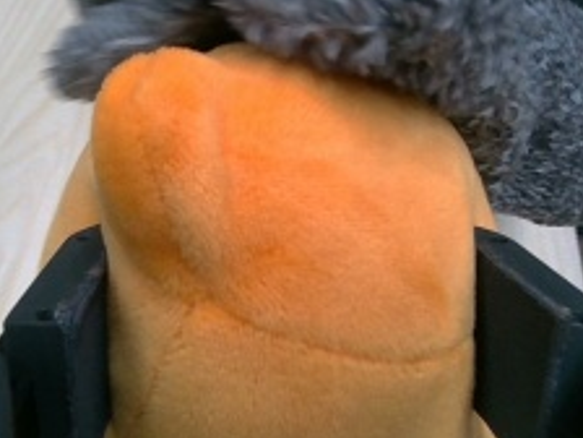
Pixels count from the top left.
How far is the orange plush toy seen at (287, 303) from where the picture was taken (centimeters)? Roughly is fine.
8 centimeters.

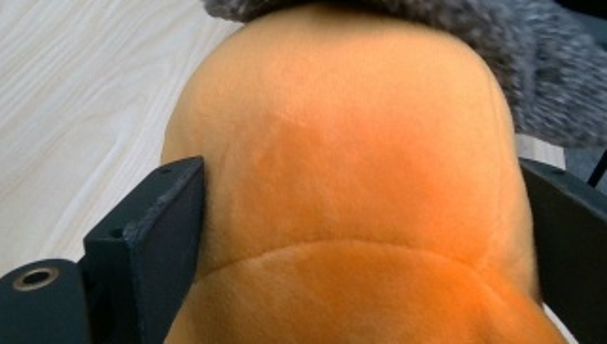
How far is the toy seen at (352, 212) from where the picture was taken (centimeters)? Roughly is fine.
7 centimeters.

